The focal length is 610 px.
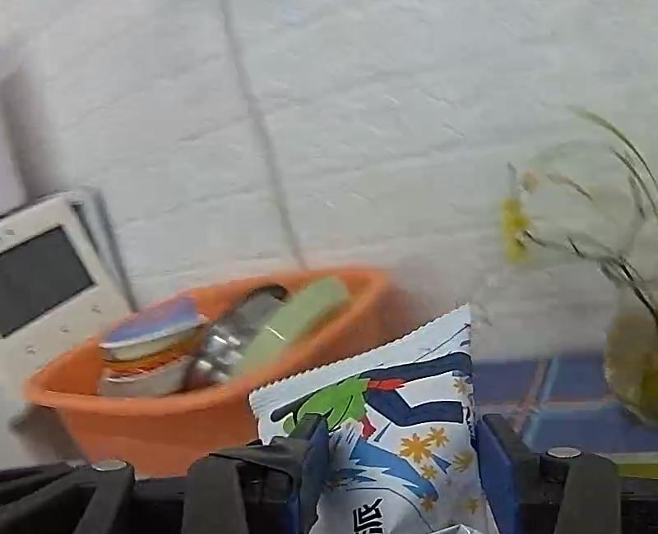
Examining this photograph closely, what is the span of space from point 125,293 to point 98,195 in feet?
0.45

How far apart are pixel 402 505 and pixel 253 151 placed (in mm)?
545

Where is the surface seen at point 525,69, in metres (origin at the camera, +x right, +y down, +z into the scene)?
(0.158, -0.164, 0.467)

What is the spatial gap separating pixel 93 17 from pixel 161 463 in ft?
1.78

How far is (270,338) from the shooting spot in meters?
0.42

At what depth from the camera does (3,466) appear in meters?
0.73

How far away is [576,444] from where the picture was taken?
0.40 m

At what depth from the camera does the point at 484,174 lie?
0.52 meters

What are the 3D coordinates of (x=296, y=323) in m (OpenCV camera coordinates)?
(-0.023, 0.040, 0.433)

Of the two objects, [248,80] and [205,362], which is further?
[248,80]

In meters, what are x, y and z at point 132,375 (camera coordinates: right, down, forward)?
(-0.182, 0.098, 0.540)

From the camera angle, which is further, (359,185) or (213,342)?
(359,185)

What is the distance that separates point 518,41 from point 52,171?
0.66 metres

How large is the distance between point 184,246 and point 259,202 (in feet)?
0.45

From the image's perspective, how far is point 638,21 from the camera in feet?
1.33

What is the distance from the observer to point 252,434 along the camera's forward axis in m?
0.41

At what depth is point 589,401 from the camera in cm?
45.0

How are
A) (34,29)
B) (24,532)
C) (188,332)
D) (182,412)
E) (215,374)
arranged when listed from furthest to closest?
(34,29) > (188,332) > (215,374) > (182,412) > (24,532)

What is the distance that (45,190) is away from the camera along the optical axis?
2.759 feet

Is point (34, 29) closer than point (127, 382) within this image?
No

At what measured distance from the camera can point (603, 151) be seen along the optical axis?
45.8 cm

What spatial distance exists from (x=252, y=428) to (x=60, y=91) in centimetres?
58.5

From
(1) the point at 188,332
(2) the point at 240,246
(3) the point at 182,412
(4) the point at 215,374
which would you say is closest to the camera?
(3) the point at 182,412
